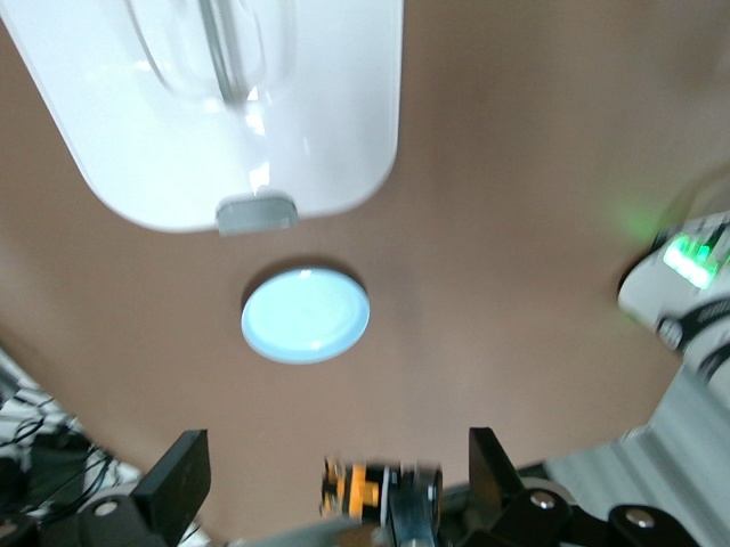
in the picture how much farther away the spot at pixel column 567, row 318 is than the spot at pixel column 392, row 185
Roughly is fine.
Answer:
25 centimeters
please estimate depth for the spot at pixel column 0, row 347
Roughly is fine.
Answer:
60 centimeters
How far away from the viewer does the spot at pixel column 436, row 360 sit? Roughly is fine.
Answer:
81 centimeters
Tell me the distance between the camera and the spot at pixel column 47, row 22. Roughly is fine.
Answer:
26 centimeters
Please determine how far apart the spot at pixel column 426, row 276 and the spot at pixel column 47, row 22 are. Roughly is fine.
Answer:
51 centimeters
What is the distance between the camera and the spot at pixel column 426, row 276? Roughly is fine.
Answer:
66 centimeters
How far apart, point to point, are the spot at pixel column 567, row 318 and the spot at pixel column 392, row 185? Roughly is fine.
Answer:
46 centimeters
